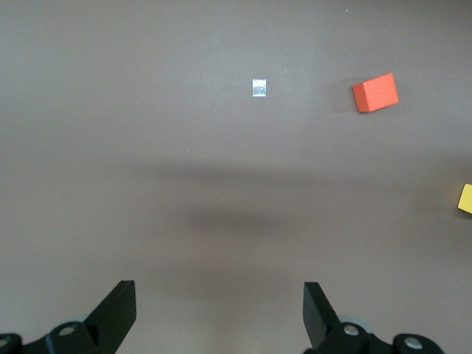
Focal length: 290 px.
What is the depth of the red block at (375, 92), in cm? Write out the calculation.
Real size ≈ 4.9 cm
Edge pixels: (371, 79), (380, 108)
Size in pixels = √((380 - 371)² + (108 - 79)²) = 30 px
Distance from the camera = focal length × real size / size in pixels = 290 × 4.9 / 30 = 47.4 cm
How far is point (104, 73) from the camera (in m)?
0.504
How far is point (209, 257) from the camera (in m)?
0.585
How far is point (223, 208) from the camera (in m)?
0.559
